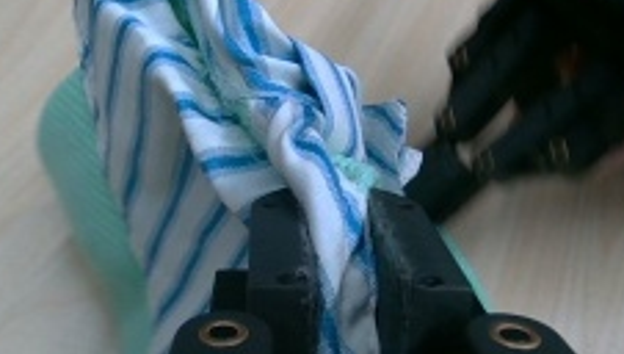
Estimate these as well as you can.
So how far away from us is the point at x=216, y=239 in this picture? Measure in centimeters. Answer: 11.5 centimeters
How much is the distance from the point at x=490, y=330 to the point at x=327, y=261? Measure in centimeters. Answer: 2.6 centimeters
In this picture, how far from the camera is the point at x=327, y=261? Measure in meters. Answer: 0.088 meters
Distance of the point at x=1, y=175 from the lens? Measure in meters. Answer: 0.230 meters
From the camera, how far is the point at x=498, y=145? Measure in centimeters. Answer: 19.7 centimeters
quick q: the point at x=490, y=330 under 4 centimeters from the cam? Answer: no
